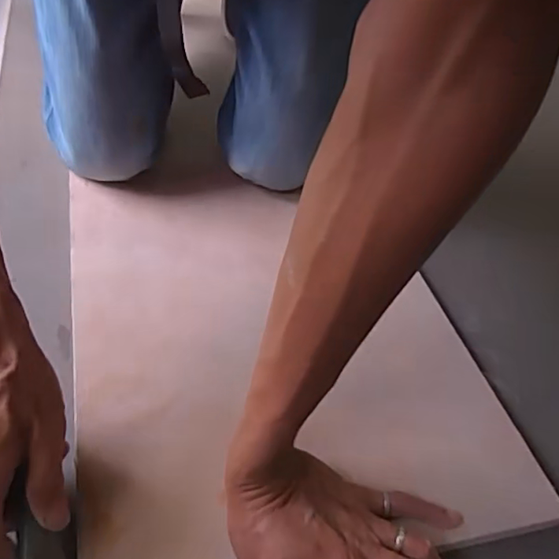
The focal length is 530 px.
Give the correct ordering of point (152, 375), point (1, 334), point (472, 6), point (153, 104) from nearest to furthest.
point (472, 6) → point (1, 334) → point (152, 375) → point (153, 104)

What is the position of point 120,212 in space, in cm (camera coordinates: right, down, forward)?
(-17.1, -6.9, 55.8)

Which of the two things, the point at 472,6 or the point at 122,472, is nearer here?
the point at 472,6

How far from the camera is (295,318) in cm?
26.9

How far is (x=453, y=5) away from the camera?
19.0 centimetres

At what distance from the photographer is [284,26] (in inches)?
19.36

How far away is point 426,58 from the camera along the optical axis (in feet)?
0.658

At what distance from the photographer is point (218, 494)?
0.361 metres

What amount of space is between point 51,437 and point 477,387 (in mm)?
343

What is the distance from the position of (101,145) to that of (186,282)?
0.543ft

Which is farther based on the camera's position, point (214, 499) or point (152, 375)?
point (152, 375)

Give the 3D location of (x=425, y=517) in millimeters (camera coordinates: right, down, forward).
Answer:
(97, 161, 354)

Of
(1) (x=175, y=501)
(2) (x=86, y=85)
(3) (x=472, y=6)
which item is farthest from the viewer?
(2) (x=86, y=85)

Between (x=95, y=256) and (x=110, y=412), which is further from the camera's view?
(x=95, y=256)

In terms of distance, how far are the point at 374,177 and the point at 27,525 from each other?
275 mm

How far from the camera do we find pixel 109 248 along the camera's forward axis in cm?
52.0

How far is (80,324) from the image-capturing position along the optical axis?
446 mm

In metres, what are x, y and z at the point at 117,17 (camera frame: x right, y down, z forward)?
(-0.147, -0.232, 0.483)

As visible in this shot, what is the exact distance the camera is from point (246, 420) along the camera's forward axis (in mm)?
316

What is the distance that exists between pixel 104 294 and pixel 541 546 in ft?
1.305

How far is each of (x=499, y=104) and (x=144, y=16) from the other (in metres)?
0.398

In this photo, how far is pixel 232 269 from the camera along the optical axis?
520 millimetres

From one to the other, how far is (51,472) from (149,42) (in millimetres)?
407
